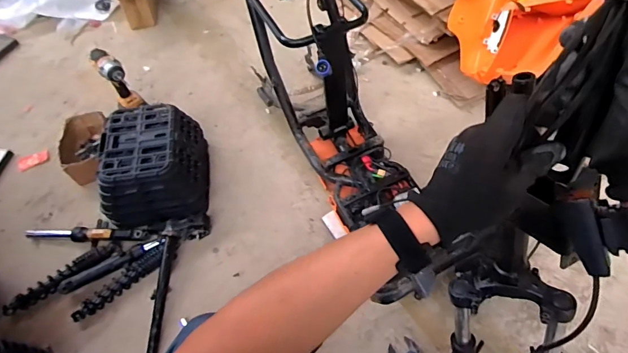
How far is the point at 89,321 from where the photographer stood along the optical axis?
101.5 cm

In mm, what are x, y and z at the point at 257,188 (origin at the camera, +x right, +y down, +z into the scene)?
(-166, 34, 1174)

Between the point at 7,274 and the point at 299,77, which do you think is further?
the point at 299,77

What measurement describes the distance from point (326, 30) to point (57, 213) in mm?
974

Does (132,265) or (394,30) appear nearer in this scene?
(132,265)

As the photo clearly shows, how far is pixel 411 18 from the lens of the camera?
4.626 ft

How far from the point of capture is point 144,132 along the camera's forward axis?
43.13 inches

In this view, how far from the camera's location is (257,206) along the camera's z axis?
114.5 centimetres

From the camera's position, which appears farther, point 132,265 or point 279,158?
point 279,158

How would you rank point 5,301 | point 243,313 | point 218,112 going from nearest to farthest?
point 243,313, point 5,301, point 218,112

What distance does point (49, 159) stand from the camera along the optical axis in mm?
1300

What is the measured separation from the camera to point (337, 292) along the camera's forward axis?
12.82 inches

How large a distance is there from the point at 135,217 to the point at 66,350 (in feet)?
1.178

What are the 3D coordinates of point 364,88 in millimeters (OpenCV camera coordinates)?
(177, -306, 1361)

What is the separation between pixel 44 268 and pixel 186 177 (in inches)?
17.68

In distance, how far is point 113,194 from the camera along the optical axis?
105.1cm

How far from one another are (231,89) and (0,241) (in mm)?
832

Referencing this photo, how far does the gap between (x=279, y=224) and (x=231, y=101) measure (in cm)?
54.4

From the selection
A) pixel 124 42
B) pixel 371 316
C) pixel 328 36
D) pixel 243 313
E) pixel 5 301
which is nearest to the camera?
pixel 243 313

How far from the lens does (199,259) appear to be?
1076 millimetres

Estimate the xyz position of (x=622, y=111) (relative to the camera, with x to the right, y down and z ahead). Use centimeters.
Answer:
(20.7, -4.3, 25.3)

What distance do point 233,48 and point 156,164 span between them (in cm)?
71.1

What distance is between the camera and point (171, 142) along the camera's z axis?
3.496 ft
